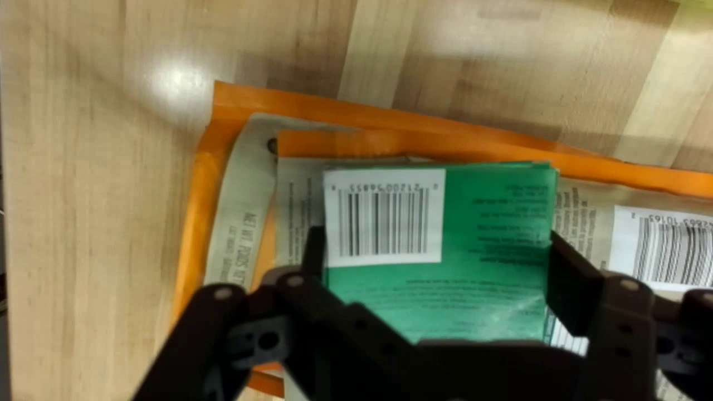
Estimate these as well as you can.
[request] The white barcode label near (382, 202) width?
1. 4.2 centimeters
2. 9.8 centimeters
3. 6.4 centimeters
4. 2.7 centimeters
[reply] 1.
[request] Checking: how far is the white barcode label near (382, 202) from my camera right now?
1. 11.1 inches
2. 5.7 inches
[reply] 2.
